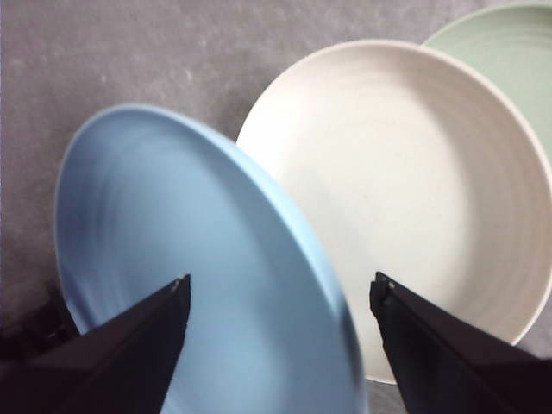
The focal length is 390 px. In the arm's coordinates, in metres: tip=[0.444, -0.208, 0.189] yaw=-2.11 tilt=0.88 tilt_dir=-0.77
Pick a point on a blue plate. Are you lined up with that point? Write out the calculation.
Blue plate: at (216, 285)
Where the gripper would land, going straight down: (258, 312)
Error right in the picture ≈ -0.017 m
Error up in the picture ≈ 0.017 m
Picture right, in the arm's axes = (cos(yaw), sin(yaw)) = (cos(-2.11), sin(-2.11)) = (-0.513, -0.858)
Picture up, in the arm's axes = (-sin(yaw), cos(yaw)) = (0.858, -0.513)
Move = error right · picture right + error up · picture up = -0.017 · (-0.513, -0.858) + 0.017 · (0.858, -0.513) = (0.023, 0.006) m
New position = tip + move = (0.444, -0.208) + (0.023, 0.006) = (0.467, -0.202) m
Distance to move = √(0.023² + 0.006²) = 0.024 m
Lined up (within 0.02 m)? 0.024 ≥ 0.02, so no
